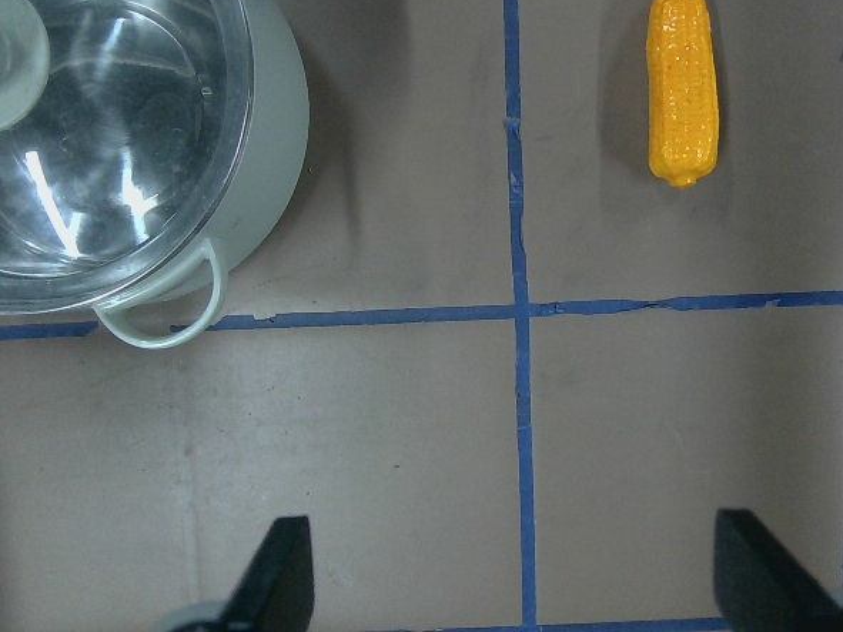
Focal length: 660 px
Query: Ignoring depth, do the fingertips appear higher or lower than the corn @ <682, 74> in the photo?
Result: lower
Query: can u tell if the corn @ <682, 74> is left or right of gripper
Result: right
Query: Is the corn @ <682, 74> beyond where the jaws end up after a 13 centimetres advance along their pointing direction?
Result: yes
